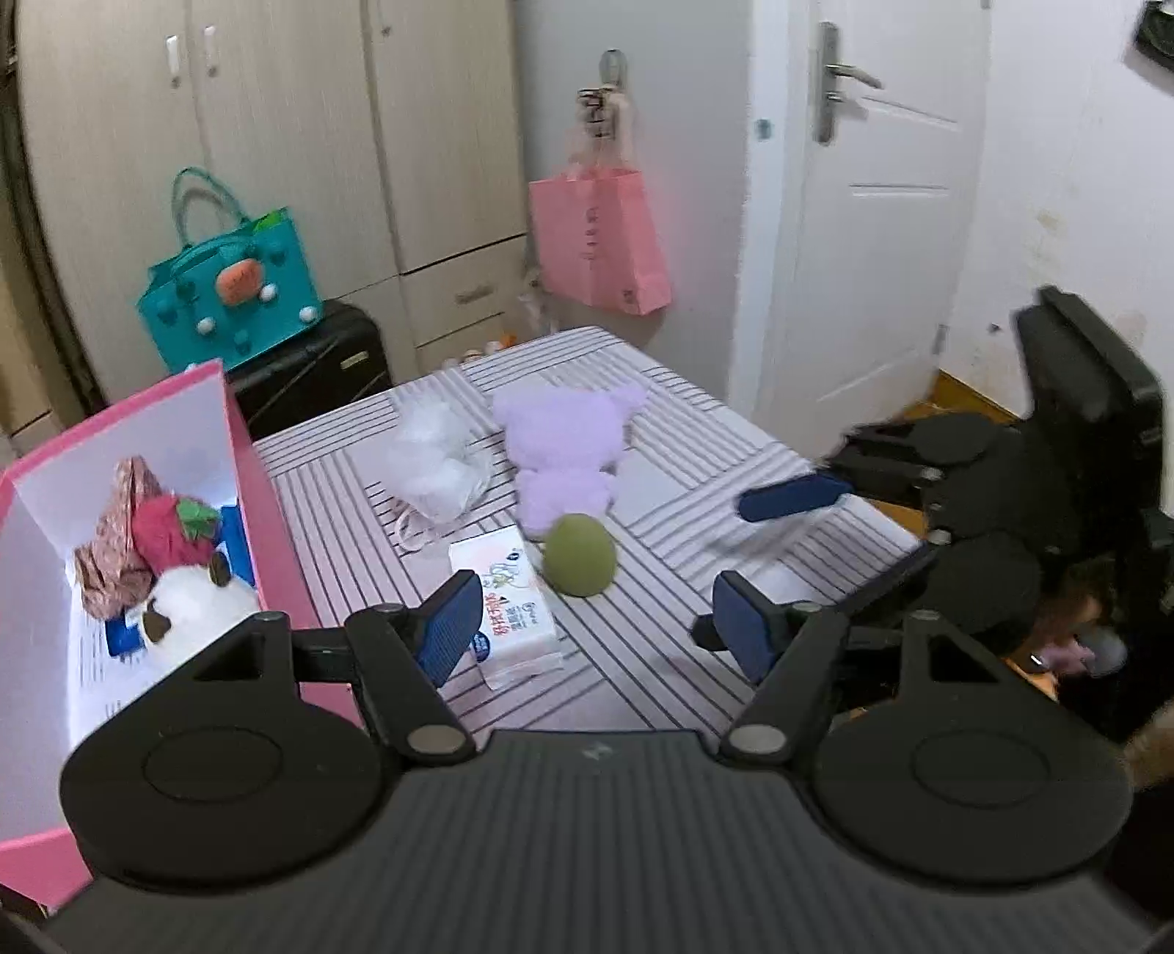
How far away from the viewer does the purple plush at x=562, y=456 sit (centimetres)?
33.3
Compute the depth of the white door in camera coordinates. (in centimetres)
96.7
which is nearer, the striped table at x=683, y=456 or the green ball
green ball
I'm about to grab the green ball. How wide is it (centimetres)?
4.0
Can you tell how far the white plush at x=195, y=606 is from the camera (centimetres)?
19.6
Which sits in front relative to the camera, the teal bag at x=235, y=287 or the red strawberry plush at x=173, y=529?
red strawberry plush
